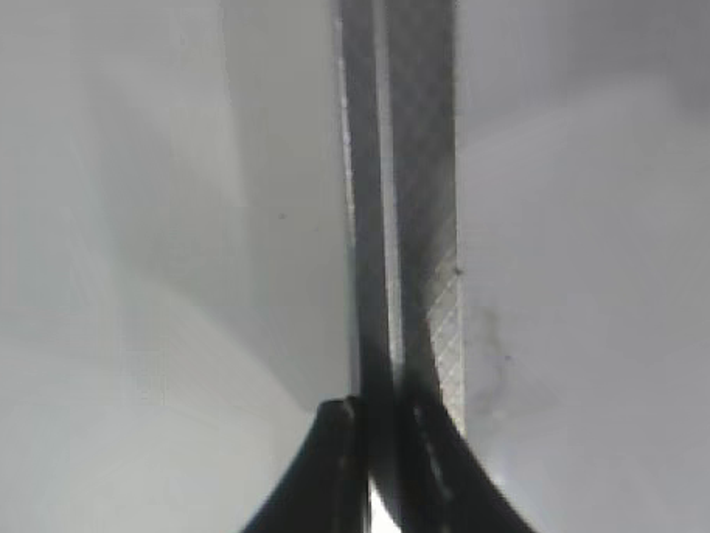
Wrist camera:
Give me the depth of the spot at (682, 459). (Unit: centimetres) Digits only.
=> 14.0
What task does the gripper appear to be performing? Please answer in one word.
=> Grasping
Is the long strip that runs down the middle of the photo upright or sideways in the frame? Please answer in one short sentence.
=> It runs nearly upright in the frame.
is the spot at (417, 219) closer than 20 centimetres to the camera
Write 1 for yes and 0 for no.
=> 1
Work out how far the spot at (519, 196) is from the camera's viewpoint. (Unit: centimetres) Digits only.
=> 12.6
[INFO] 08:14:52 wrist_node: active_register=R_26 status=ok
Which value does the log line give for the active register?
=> R_26
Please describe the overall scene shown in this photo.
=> The photo is a blurry close-up of pale grey surfaces with a dark, two-part strip running from top to bottom near the centre. Dark, angled shapes that appear to be the gripper's fingers meet the strip at the bottom edge. A few small dark specks and a faint smudge are visible on the pale areas.
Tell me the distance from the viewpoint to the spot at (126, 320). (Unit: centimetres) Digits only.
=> 13.1
